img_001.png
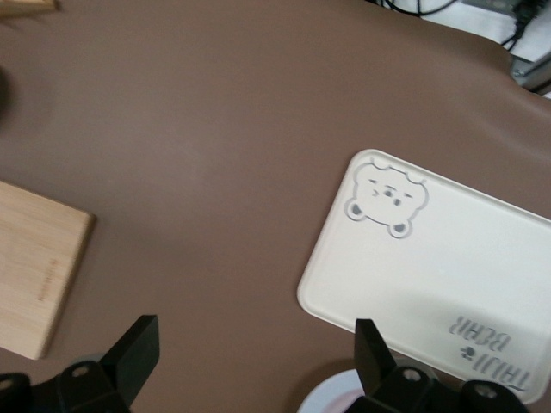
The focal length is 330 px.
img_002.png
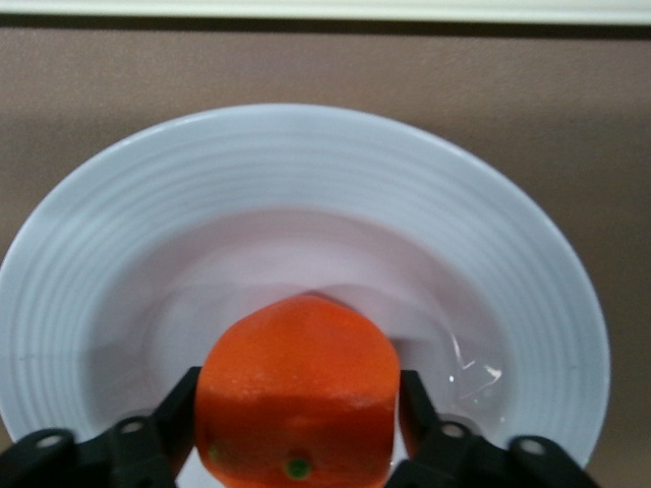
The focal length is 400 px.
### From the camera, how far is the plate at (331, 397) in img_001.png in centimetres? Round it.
47

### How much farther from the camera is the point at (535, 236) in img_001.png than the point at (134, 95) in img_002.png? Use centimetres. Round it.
36

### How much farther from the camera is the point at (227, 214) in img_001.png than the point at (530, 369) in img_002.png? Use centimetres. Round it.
38

